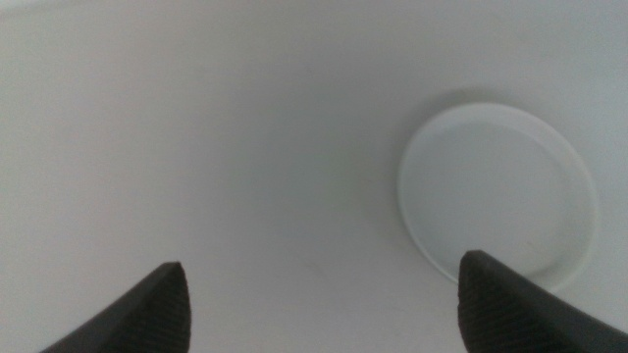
the bowl/point [100, 327] closer to camera ... point [100, 327]
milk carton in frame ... no
distance from camera to point [66, 105] ... 45.0 cm
